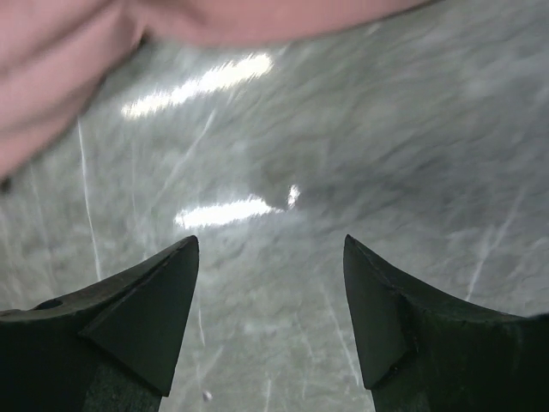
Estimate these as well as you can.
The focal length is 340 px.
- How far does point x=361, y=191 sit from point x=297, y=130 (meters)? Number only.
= 0.045
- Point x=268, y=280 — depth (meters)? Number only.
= 0.202
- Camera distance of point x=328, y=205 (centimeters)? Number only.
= 17.6
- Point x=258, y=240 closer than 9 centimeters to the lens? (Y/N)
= N.
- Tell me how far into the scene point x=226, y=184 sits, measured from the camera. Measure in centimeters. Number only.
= 18.5
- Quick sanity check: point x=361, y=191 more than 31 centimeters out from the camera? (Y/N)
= N.
